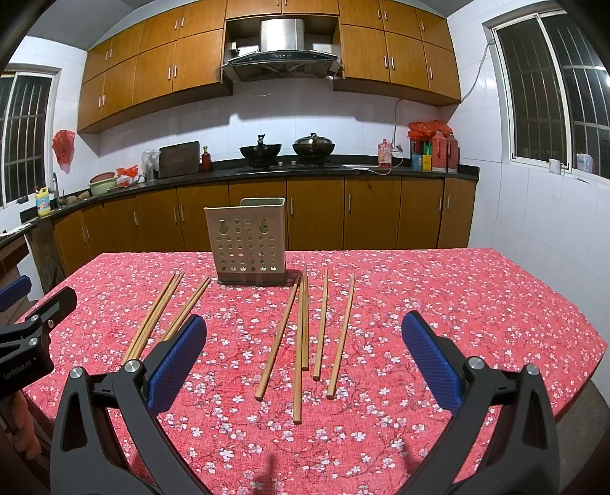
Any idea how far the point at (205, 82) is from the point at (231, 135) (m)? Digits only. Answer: 0.568
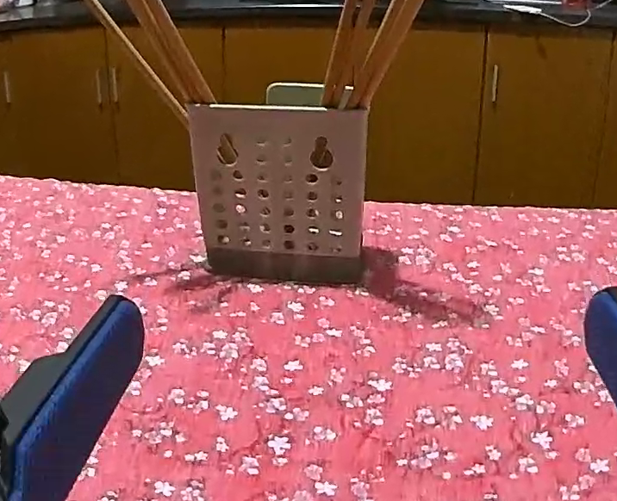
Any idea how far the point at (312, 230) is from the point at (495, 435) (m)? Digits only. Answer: 0.205
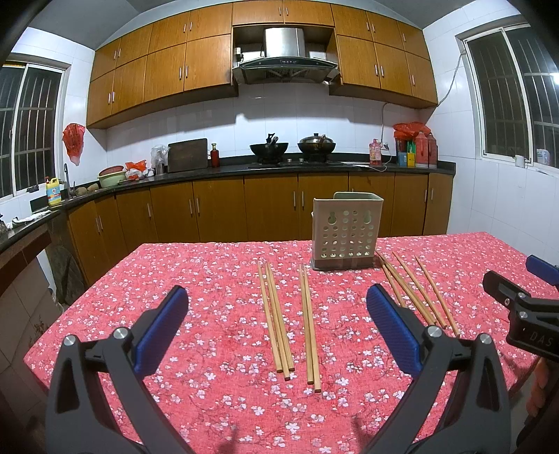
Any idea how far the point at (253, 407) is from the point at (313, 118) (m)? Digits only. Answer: 2.121
